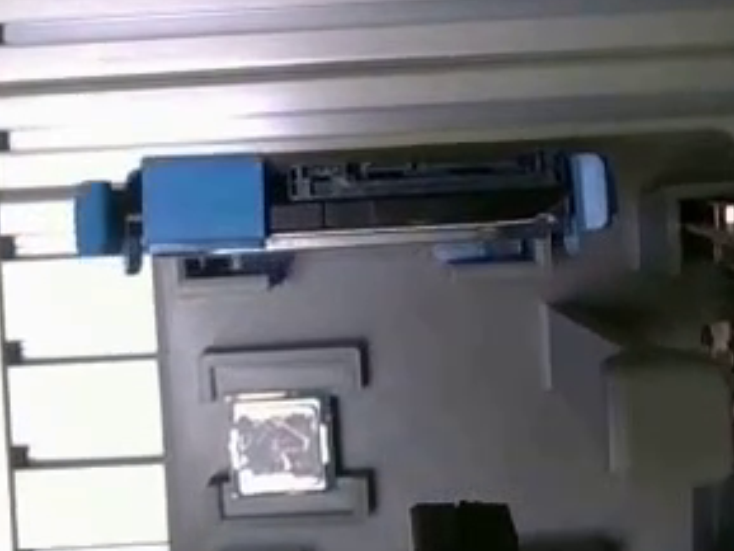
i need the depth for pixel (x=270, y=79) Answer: approx. 37.0 cm
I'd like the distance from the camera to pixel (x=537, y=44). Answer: approx. 36.8 cm
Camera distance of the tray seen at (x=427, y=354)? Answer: approx. 36.7 cm
